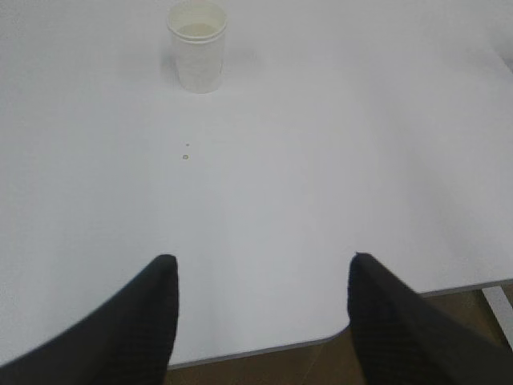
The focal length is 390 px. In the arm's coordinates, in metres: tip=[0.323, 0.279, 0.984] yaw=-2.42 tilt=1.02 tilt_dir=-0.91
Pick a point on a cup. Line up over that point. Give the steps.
Cup: pixel (197, 46)
Where the gripper would land: below the picture
Offset right in the picture: about -0.057 m
Offset up in the picture: about 0.331 m
Picture right, in the arm's axes = (cos(yaw), sin(yaw)) = (cos(-2.42), sin(-2.42)) = (-0.751, -0.661)
Picture up, in the arm's axes = (-sin(yaw), cos(yaw)) = (0.661, -0.751)
Move = offset right * picture right + offset up * picture up = -0.057 * (-0.751, -0.661) + 0.331 * (0.661, -0.751) = (0.262, -0.211) m
New position = tip + move = (0.323, 0.279) + (0.262, -0.211) = (0.585, 0.068) m
Length of the move = sqrt(0.262^2 + (-0.211)^2) = 0.336 m
Lined up before the move (within 0.02 m)? 0.336 >= 0.02, so no
